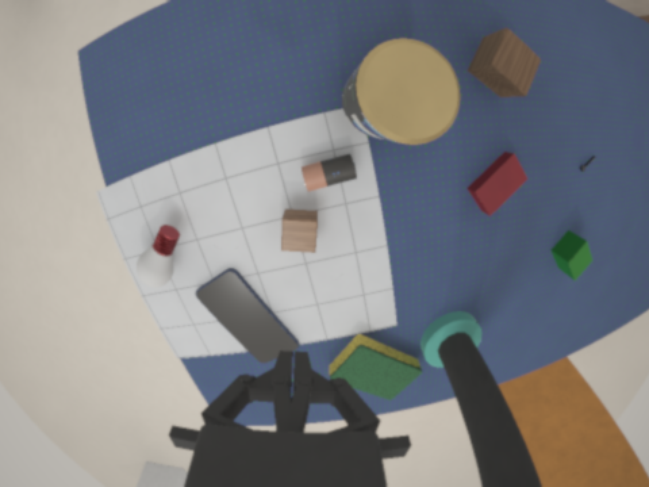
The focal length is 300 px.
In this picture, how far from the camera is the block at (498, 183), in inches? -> Around 11.3 inches.
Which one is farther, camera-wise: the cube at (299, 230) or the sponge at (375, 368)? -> The sponge.
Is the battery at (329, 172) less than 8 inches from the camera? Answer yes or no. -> No.
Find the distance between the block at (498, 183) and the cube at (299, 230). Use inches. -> Around 8.9 inches.
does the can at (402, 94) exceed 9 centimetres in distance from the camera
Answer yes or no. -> Yes.
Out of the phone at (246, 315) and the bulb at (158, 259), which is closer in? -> The bulb.
